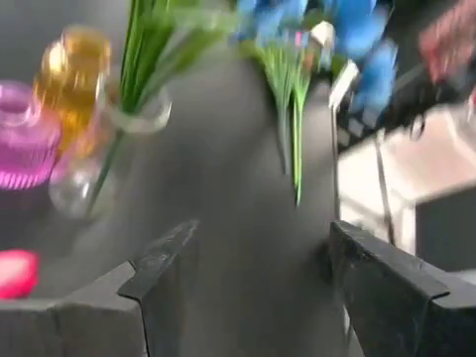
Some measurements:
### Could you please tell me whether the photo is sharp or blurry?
The photo is quite blurry.

### Is the point at (0, 134) located at the right of the gripper, in this picture? Yes or no?
No

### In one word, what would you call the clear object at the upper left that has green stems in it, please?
Vase

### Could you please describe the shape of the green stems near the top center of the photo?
Long and thin

### How far does the hand have to reach forward to get level with the point at (0, 134)? No need to be exact.
About 12 centimeters

